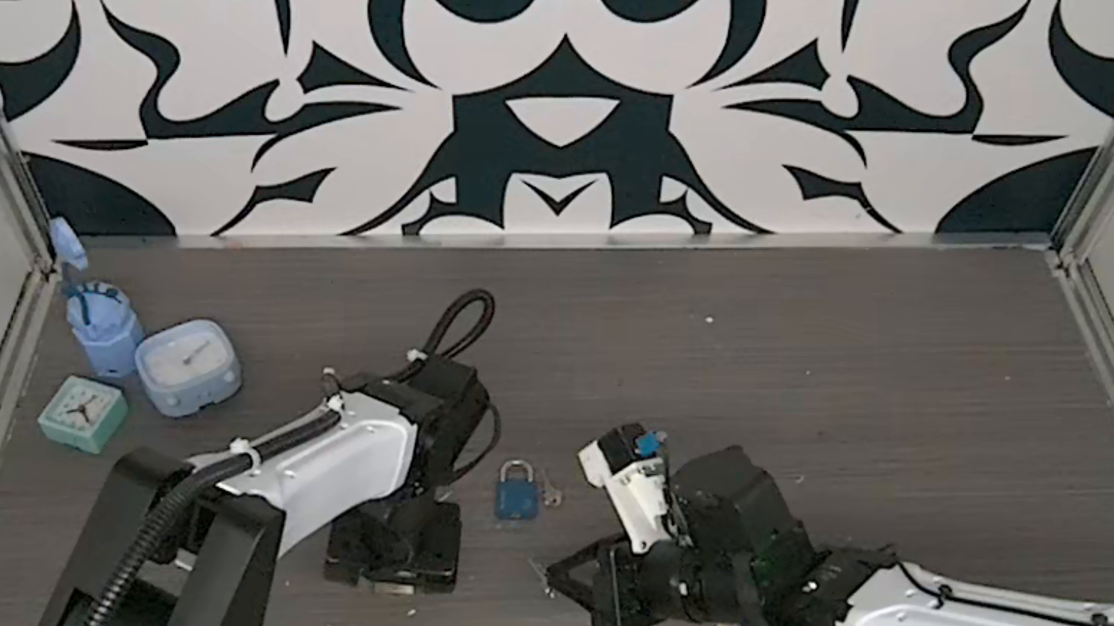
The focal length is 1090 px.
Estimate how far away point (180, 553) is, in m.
0.577
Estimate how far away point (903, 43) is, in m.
1.102
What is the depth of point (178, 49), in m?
1.098
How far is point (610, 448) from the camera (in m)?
0.810
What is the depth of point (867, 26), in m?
1.082
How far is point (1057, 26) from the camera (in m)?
1.089
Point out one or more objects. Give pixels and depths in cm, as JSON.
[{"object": "blue pen holder", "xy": [106, 328], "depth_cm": 106.1}, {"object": "green small clock", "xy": [79, 412], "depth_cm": 105.7}]
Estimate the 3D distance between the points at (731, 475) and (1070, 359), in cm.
67.6
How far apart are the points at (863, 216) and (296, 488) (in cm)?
89.4
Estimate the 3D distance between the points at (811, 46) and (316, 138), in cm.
52.6
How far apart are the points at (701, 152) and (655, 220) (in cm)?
10.2
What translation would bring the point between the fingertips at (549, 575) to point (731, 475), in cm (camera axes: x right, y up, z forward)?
11.2, 9.7, -16.6
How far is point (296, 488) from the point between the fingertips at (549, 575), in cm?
32.7
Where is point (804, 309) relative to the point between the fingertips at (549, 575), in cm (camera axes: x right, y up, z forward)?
30.2, 22.8, 36.1
